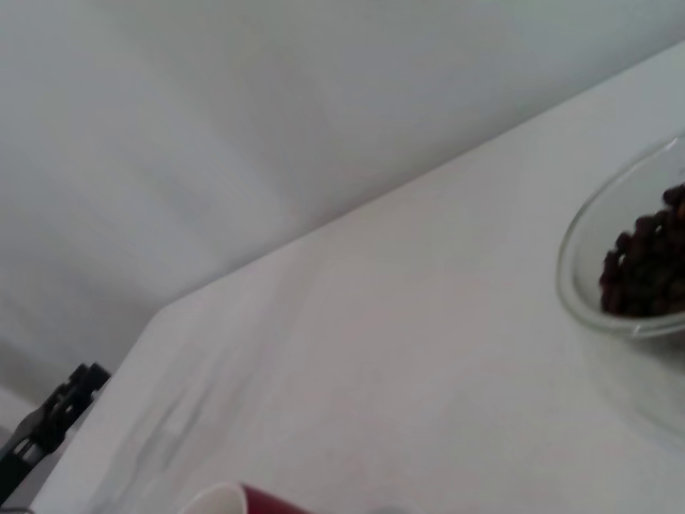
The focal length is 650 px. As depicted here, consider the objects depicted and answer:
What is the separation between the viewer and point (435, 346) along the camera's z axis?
394 millimetres

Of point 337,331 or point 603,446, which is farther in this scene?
point 337,331

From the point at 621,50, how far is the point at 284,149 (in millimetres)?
303

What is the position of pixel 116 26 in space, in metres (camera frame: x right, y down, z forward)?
(-0.201, -0.200, 0.564)

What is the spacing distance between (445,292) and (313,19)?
244 millimetres

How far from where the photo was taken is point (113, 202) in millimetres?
755

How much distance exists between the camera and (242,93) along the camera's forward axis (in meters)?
0.583

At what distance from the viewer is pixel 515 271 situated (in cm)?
38.5

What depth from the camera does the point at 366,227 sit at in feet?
1.922

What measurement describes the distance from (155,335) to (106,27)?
17.06 inches

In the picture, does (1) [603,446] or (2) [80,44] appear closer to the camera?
(1) [603,446]

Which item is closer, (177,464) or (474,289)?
(474,289)

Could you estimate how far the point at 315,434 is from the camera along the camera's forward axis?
430mm

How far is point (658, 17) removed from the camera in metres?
0.436

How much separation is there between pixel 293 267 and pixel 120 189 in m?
0.231

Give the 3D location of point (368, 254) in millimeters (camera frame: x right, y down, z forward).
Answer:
(16, -4, 546)

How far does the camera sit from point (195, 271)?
2.678ft

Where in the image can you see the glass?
[584,268]
